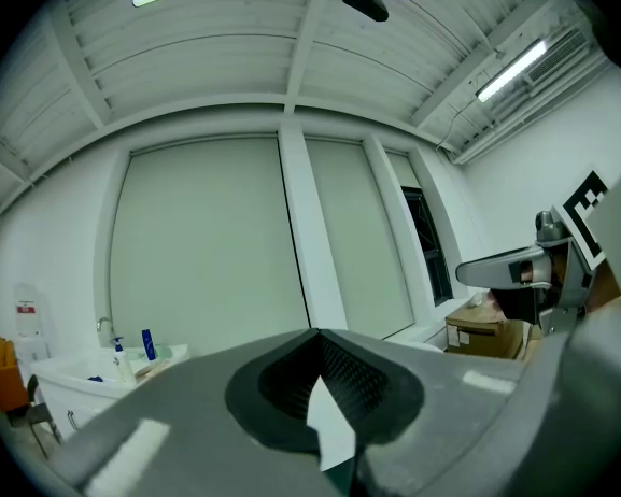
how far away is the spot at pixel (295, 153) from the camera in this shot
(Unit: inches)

48.7 in

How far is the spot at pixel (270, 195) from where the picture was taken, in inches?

48.8 in

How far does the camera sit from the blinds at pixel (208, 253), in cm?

100.8 cm

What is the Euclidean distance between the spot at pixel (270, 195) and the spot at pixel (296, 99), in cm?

94.1 cm

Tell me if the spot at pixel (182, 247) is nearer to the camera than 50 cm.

Nope

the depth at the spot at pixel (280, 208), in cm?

123.9 cm

